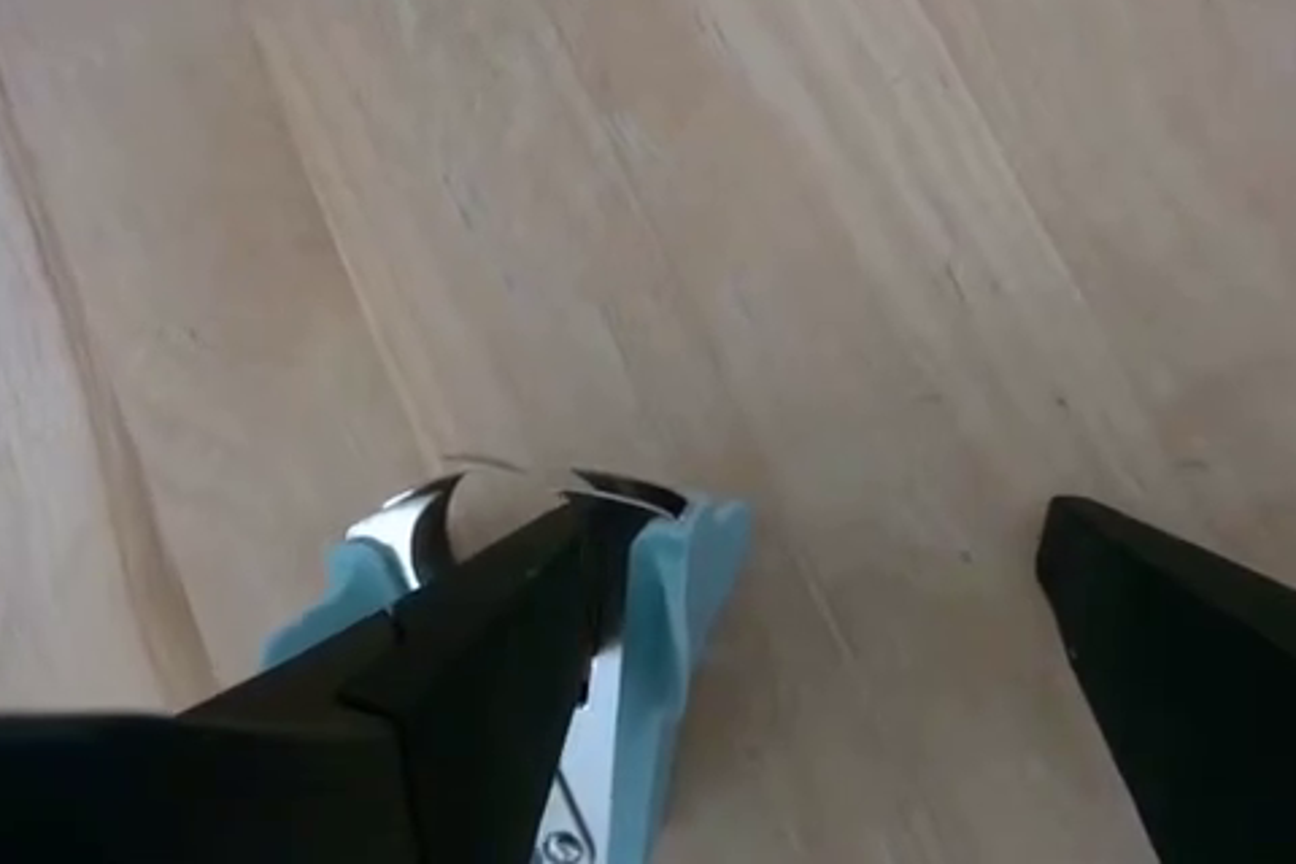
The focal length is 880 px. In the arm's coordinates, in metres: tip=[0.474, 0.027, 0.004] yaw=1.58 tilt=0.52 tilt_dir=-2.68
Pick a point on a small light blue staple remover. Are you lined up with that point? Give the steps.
Small light blue staple remover: pixel (600, 635)
Going straight down, the gripper lands at: (828, 532)
Offset right in the picture ~ -0.025 m
Offset up in the picture ~ -0.012 m
Picture right, in the arm's axes = (cos(yaw), sin(yaw)) = (cos(1.58), sin(1.58)) = (-0.009, 1.000)
Picture up, in the arm's axes = (-sin(yaw), cos(yaw)) = (-1.000, -0.009)
Move = offset right * picture right + offset up * picture up = -0.025 * (-0.009, 1.000) + (-0.012) * (-1.000, -0.009) = (0.012, -0.025) m
Goal = tip + move = (0.474, 0.027) + (0.012, -0.025) = (0.486, 0.002) m
Length of the move = sqrt(0.012**2 + (-0.025)**2) = 0.028 m
Lined up (within 0.02 m)? 0.028 >= 0.02, so no
